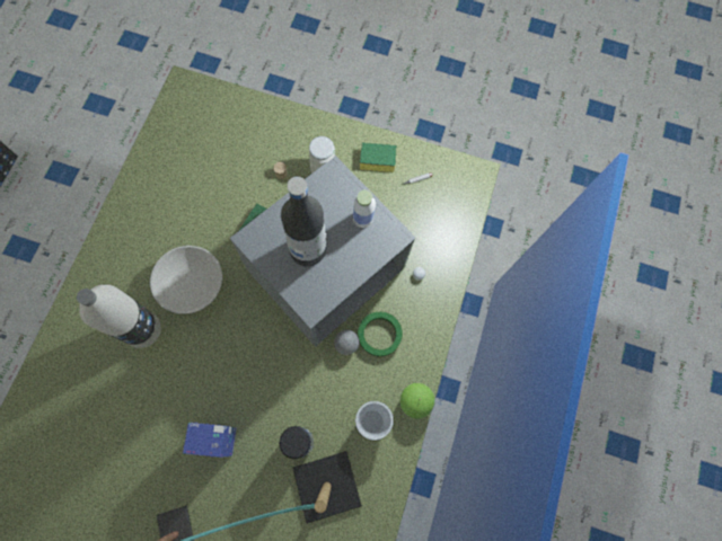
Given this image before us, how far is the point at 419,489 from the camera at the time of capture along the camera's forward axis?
2132mm

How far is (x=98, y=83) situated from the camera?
2598 millimetres

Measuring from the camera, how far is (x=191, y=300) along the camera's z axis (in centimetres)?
135.4

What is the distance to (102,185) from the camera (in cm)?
245.1

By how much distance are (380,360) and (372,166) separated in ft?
1.62

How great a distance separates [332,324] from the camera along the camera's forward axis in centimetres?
134.4

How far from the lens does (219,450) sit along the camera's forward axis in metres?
1.14

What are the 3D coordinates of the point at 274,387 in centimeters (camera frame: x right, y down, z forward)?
(-19.9, 26.9, 130.6)

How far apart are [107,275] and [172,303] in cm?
18.5

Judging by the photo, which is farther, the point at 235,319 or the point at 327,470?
the point at 235,319

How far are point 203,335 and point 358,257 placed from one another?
439 mm

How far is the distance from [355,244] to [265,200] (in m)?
0.37

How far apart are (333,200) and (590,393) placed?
1.57m

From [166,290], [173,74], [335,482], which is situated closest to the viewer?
[335,482]

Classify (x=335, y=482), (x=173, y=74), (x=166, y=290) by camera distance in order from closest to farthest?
1. (x=335, y=482)
2. (x=166, y=290)
3. (x=173, y=74)

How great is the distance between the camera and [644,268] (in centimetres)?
242.3

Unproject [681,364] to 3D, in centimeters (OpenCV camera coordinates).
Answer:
(130.8, 38.4, 230.7)

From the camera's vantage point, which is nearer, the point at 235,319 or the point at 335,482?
the point at 335,482

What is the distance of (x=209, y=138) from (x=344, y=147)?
356 mm

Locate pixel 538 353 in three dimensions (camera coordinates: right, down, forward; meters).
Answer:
(0.454, 0.212, 1.446)

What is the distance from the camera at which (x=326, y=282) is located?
1.15m

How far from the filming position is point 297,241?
102.3cm
